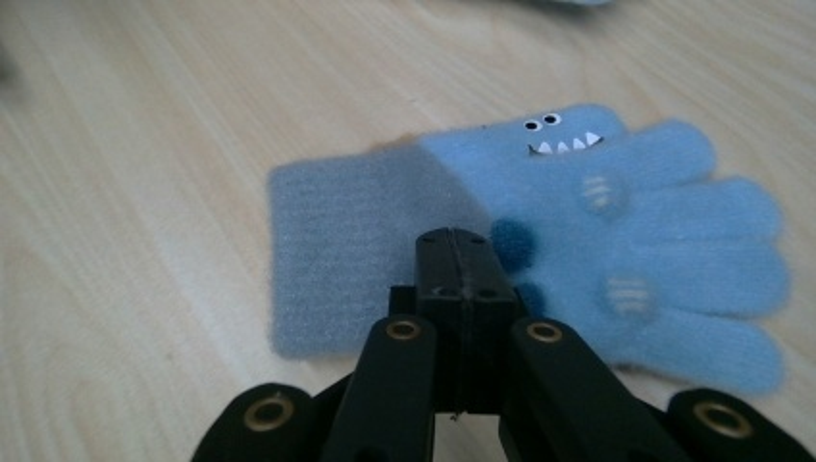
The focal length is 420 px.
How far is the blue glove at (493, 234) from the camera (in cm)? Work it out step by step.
Physical size ≈ 14.7 cm
Endpoints: (271, 218), (782, 257)
Size in pixels = sqrt((782 - 271)^2 + (257 - 218)^2) = 512 px
Distance from the camera = focal length * physical size / size in pixels = 420 * 14.7 / 512 = 12.1 cm
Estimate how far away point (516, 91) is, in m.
0.139
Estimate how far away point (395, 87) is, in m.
0.143
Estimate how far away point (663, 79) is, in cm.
13.7
